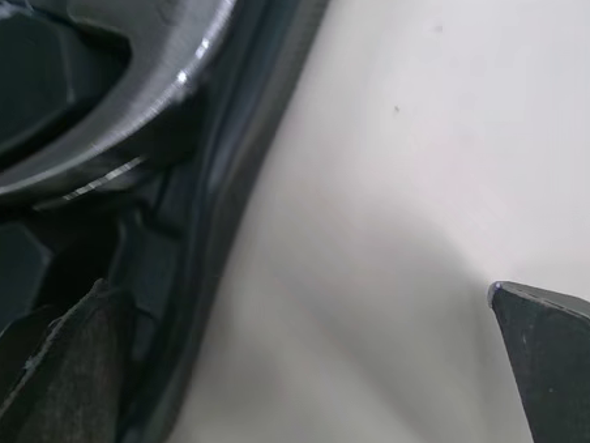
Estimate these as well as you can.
| range to the spot at <373, 184> (mm) | 114 |
| the spot at <427, 314> distance from the spot at <260, 241> (mm) | 40 |
| 3D dist the spot at <108, 94> to the spot at <373, 184> (mm) | 57 |
| depth to the spot at <427, 314> (mm) | 108 |
